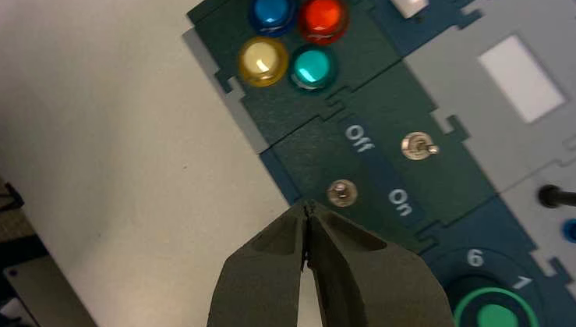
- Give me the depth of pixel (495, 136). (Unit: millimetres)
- 195 mm
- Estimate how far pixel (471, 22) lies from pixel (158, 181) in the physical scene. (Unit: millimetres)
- 279 mm
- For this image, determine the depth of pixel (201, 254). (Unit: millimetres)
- 305 mm
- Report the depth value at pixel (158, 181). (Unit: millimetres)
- 312 mm
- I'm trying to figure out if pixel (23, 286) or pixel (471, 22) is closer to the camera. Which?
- Pixel (471, 22)
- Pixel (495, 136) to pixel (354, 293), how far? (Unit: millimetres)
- 167 mm
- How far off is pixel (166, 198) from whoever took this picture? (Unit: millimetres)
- 310 mm
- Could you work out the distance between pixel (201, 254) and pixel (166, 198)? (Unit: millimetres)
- 62 mm
